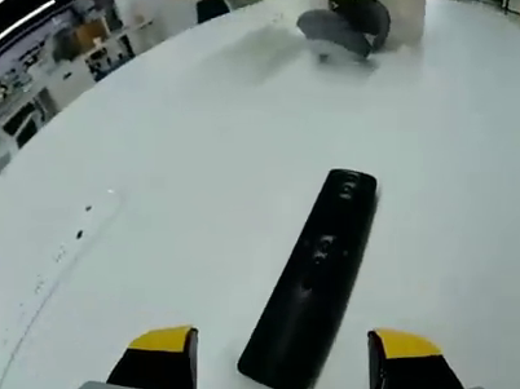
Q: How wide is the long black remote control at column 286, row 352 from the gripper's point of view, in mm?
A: 42 mm
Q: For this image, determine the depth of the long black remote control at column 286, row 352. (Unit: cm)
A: 12.6 cm
